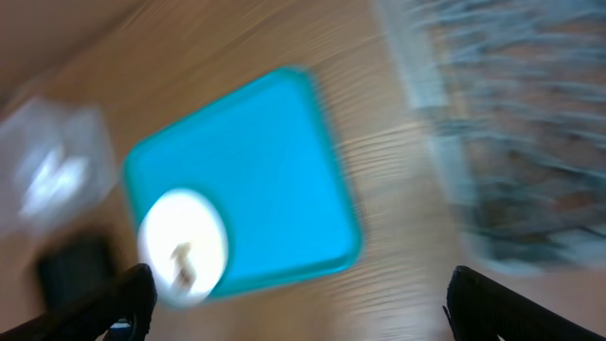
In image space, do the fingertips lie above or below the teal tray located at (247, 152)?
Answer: The fingertips appear below the teal tray located at (247, 152) in the image.
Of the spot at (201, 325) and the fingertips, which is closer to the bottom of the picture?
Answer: The spot at (201, 325) is nearer the bottom of the picture than the fingertips.
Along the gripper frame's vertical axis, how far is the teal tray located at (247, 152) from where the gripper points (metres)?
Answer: It's 0.108 m down in the gripper's frame.
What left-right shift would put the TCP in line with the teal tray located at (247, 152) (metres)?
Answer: Best guess: 0.087 m left.
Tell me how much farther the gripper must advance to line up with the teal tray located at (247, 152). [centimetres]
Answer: Roughly 38.8 cm.
